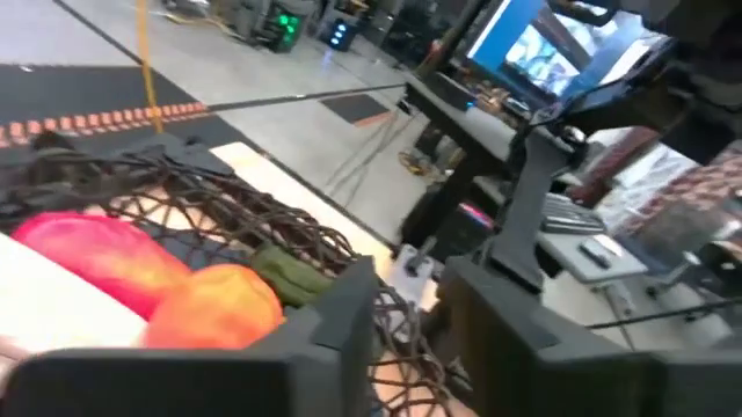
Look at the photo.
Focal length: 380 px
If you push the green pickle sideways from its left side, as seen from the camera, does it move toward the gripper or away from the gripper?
toward the gripper
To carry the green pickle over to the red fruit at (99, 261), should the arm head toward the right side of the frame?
no
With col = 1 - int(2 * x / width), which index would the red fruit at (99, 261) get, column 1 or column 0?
column 1
